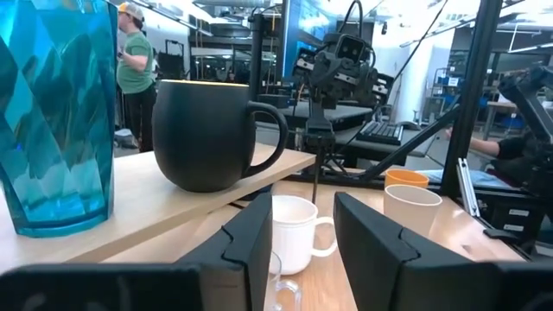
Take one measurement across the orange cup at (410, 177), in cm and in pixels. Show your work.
Physical size ~ 8.5 cm
Edges: (385, 177), (428, 178)
Size in the image = sqrt((428 - 385)**2 + (178 - 177)**2) = 43 px
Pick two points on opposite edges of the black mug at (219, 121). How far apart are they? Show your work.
Physical size ~ 10.3 cm
Edges: (216, 190), (222, 83)
Size in the image = sqrt((222 - 216)**2 + (190 - 83)**2) = 107 px
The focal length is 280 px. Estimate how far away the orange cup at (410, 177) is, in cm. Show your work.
Depth = focal length * physical size / size in the image = 280 * 8.5 / 43 = 55.3 cm
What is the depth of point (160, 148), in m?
0.259
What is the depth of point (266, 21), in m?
1.312
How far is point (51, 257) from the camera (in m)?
0.172
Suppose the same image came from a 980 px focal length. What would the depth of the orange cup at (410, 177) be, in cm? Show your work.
Depth = focal length * physical size / size in the image = 980 * 8.5 / 43 = 193.7 cm
